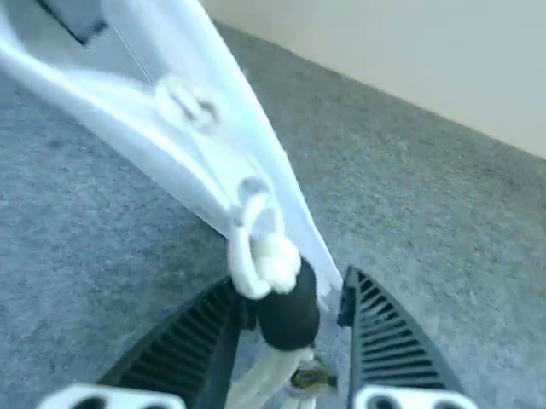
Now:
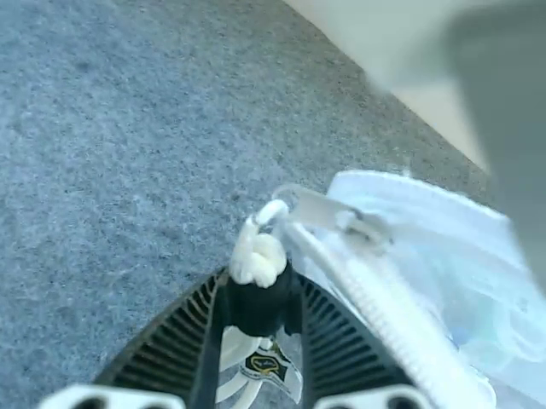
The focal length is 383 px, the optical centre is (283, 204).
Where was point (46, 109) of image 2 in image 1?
[23, 194]
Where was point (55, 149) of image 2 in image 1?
[37, 231]
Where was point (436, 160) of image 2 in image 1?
[435, 138]
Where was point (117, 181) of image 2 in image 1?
[106, 245]
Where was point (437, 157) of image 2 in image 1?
[435, 135]
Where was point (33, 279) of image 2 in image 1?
[33, 368]
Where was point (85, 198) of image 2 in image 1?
[75, 271]
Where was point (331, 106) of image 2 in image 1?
[312, 115]
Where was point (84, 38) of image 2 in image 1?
[52, 118]
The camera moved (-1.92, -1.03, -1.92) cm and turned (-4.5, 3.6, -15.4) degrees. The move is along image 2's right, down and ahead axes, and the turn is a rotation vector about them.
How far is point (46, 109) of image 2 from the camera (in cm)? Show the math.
Match in image 1: (23, 194)
Lens distortion: small
Without the rotation = (23, 194) rotated by (4.5, -3.6, 15.4) degrees = (0, 87)
Disparity in x = 0 - 46 = -46 px
Pixels from centre = 0 - 283 = -283 px
Depth = (focal length · move right - pixels from centre · move ahead) / disparity = (383 · (-1.92) - (-283) · (-1.92)) / (-46) = (-735.36 - 543.36) / (-46) = -1278.72 / (-46) = 27.8 cm
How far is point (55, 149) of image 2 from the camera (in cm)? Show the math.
Match in image 1: (37, 231)
Lens distortion: small
Without the rotation = (37, 231) rotated by (4.5, -3.6, 15.4) degrees = (6, 129)
Disparity in x = 6 - 55 = -49 px
Pixels from centre = 6 - 283 = -277 px
Depth = (focal length · move right - pixels from centre · move ahead) / disparity = (383 · (-1.92) - (-277) · (-1.92)) / (-49) = (-735.36 - 531.84) / (-49) = -1267.2 / (-49) = 25.9 cm
